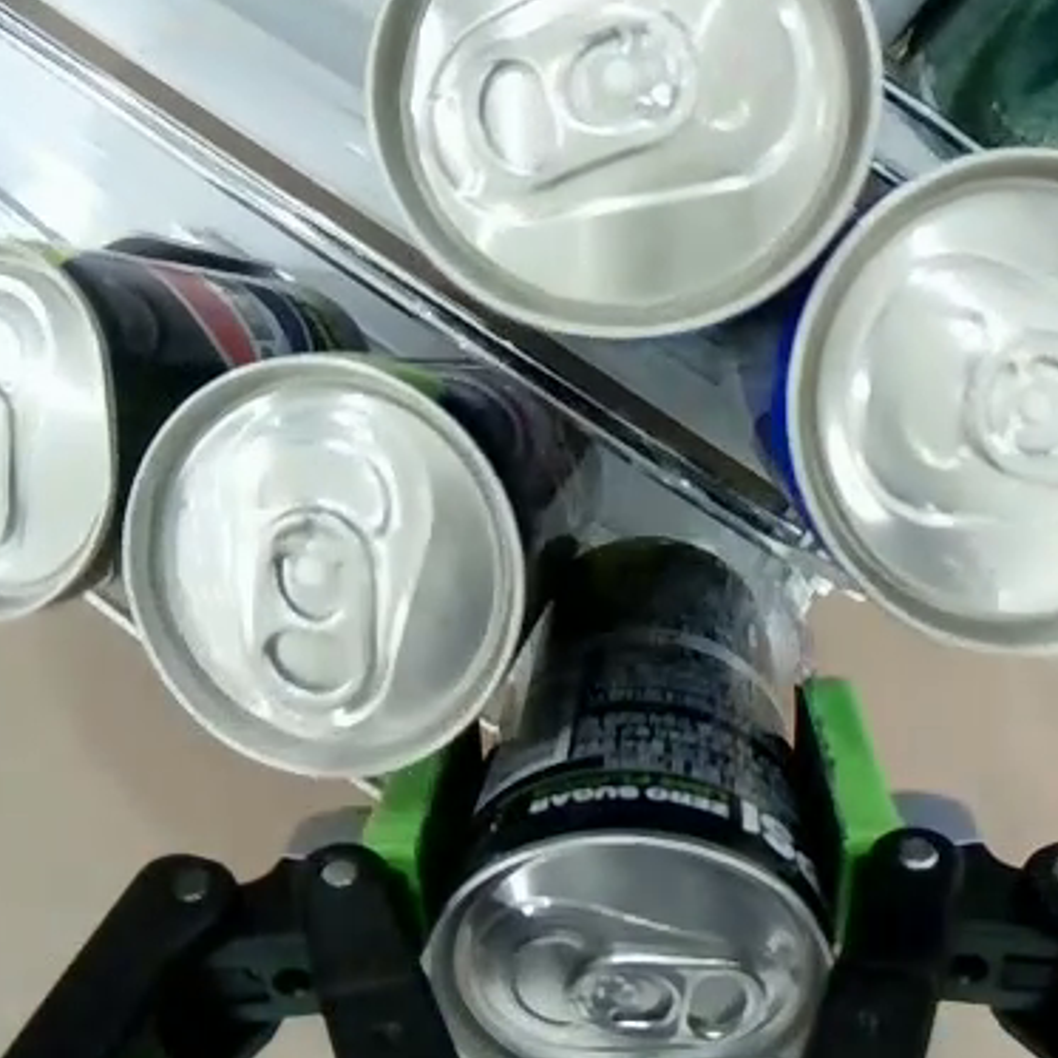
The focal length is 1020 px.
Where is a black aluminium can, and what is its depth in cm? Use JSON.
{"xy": [639, 911], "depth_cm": 10.1}
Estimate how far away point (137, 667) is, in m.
0.253
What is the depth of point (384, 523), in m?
0.119
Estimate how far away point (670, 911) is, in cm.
10.0
